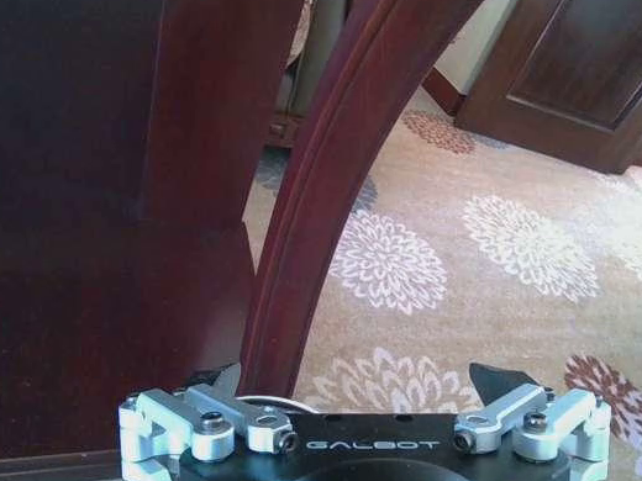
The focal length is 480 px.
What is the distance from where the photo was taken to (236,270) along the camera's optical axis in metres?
0.83

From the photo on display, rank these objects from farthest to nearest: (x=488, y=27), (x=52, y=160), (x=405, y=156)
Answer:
(x=488, y=27), (x=405, y=156), (x=52, y=160)

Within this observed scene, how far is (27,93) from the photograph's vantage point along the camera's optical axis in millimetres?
676

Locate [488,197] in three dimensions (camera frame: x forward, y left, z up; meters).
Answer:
(1.482, -0.516, 0.131)

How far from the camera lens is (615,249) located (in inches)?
59.50

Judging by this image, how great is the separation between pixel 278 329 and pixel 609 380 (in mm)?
862

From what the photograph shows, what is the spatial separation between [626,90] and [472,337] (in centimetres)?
145.1

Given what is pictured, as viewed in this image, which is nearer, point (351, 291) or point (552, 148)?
point (351, 291)

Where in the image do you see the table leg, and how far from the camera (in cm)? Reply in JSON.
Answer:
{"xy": [338, 172], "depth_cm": 42.7}

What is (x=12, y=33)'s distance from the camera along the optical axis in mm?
627

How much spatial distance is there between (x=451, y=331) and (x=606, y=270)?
0.71m

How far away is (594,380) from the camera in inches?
39.65

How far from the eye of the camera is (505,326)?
3.430 feet

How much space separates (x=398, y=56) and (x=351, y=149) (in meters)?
0.09

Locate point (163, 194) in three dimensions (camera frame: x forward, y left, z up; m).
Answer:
(0.826, 0.265, 0.078)

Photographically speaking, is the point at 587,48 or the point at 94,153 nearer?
the point at 94,153

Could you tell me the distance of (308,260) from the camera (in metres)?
0.49

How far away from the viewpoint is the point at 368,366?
2.757ft
